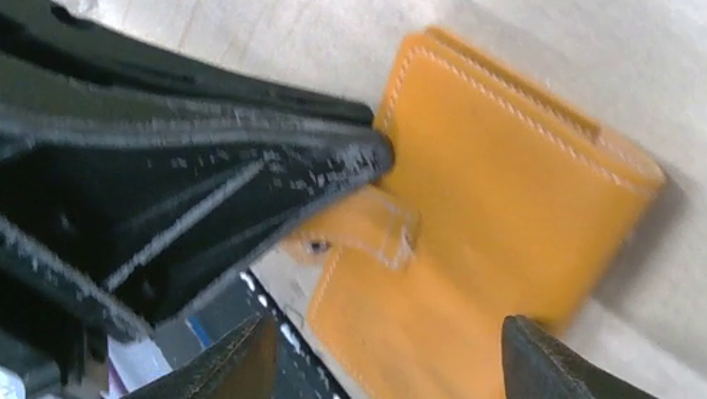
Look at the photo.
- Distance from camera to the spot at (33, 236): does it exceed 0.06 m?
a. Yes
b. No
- a. Yes
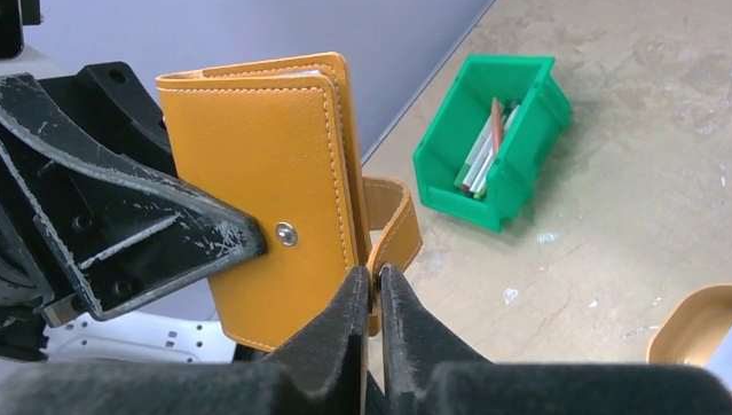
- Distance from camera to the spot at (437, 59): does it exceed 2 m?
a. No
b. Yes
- a. No
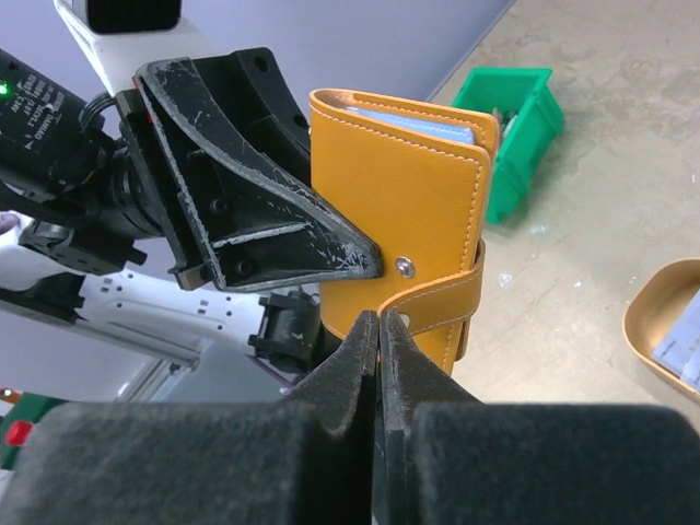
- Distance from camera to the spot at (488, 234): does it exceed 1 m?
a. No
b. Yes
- a. No
